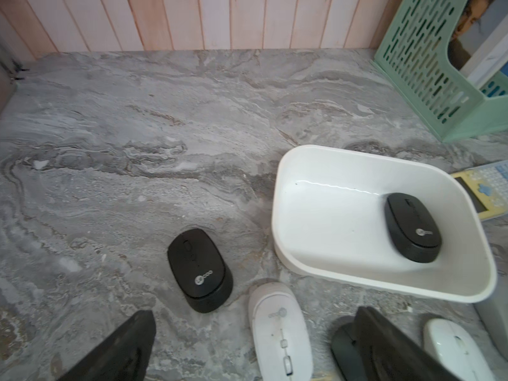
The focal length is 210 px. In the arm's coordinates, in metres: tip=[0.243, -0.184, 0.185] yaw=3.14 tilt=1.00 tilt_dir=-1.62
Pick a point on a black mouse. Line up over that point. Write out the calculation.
Black mouse: at (201, 271)
Where the gripper would land: (245, 323)
Offset right in the picture ~ -0.051 m
Offset up in the picture ~ 0.047 m
Picture right, in the arm's axes = (cos(yaw), sin(yaw)) = (cos(3.14), sin(3.14)) = (-1.000, 0.002)
Picture up, in the arm's axes = (-sin(yaw), cos(yaw)) = (-0.002, -1.000)
Move = offset right * picture right + offset up * picture up = -0.051 * (-1.000, 0.002) + 0.047 * (-0.002, -1.000) = (0.051, -0.047) m
Goal = tip + move = (0.243, -0.184) + (0.051, -0.047) = (0.294, -0.231) m
Length of the move = sqrt(0.051**2 + (-0.047)**2) = 0.069 m
Lined up before moving (within 0.02 m)? 0.069 >= 0.02, so no
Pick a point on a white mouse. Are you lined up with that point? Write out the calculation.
White mouse: at (282, 343)
Where the gripper would land: (245, 323)
Offset right in the picture ~ 0.035 m
Offset up in the picture ~ -0.016 m
Picture right, in the arm's axes = (cos(yaw), sin(yaw)) = (cos(3.14), sin(3.14)) = (-1.000, 0.002)
Picture up, in the arm's axes = (-sin(yaw), cos(yaw)) = (-0.002, -1.000)
Move = offset right * picture right + offset up * picture up = 0.035 * (-1.000, 0.002) + (-0.016) * (-0.002, -1.000) = (-0.035, 0.016) m
Goal = tip + move = (0.243, -0.184) + (-0.035, 0.016) = (0.208, -0.168) m
Length of the move = sqrt((-0.035)**2 + 0.016**2) = 0.038 m
Lined up (within 0.02 m)? 0.038 >= 0.02, so no
